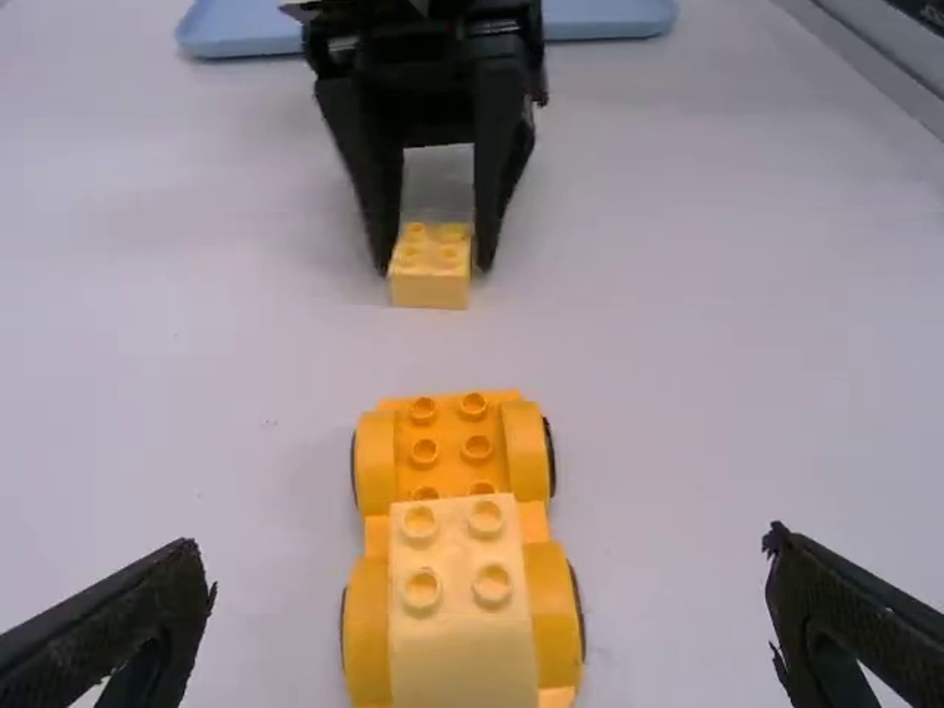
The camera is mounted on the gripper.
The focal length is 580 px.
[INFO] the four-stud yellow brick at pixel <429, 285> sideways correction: left by 23 millimeters
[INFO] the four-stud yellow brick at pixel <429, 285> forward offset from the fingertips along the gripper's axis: 159 millimeters
